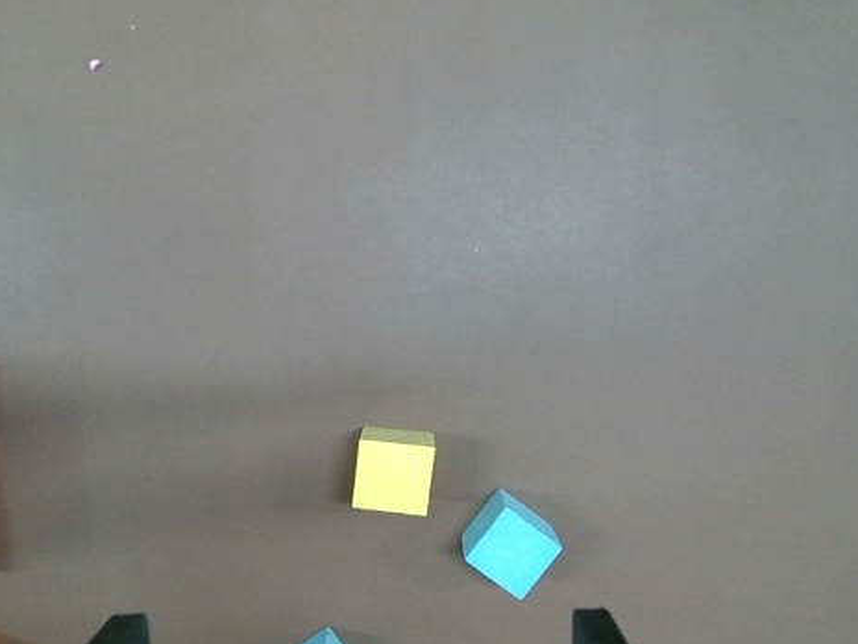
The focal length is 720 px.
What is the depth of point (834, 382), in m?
0.642
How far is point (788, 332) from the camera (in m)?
0.637
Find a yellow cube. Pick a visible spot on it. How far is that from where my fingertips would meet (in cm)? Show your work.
Where the fingertips would meet: pixel (363, 619), depth: about 16.4 cm
Yellow cube: pixel (392, 483), depth: about 59.4 cm
Ahead = object depth - fingertip depth = 59.4 - 16.4 = 43.0 cm
Right of the fingertips: about -0.4 cm
Down from the fingertips: about 4.4 cm
Total distance = sqrt(ahead^2 + right^2 + down^2) = sqrt(43.0^2 + (-0.4)^2 + 4.4^2) = 43.2 cm
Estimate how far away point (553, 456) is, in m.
0.651
